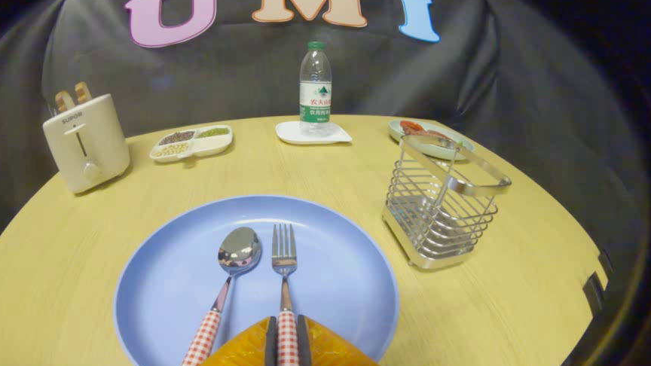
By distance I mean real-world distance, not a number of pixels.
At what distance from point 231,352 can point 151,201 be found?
0.264m

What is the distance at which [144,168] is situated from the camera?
347mm

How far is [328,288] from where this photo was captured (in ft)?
0.551

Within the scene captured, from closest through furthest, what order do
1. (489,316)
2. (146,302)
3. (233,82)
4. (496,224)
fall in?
(146,302) < (489,316) < (496,224) < (233,82)

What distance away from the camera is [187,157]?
38.3 centimetres

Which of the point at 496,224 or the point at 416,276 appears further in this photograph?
the point at 496,224

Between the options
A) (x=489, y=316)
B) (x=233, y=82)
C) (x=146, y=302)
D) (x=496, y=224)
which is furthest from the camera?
(x=233, y=82)

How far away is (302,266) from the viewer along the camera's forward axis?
18.6 centimetres

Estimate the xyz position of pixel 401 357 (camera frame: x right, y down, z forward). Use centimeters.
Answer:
(5.7, 12.7, 11.8)

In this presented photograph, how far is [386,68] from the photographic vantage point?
0.699m

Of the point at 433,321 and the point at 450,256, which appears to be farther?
the point at 450,256

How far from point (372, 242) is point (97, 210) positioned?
0.351m

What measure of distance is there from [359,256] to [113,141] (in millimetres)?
402

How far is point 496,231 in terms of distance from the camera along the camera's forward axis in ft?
0.852

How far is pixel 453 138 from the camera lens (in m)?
0.537

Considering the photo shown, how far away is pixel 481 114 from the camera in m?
0.840

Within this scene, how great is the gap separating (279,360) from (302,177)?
0.902ft

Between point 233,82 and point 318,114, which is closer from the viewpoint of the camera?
point 318,114

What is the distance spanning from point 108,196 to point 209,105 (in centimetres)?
45.7

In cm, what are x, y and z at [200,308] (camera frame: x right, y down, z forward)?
(-8.8, 10.0, 13.7)

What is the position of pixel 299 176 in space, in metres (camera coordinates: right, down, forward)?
(-0.035, -0.010, 0.338)

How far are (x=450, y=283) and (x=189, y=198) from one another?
0.304 m

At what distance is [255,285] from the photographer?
16.6cm
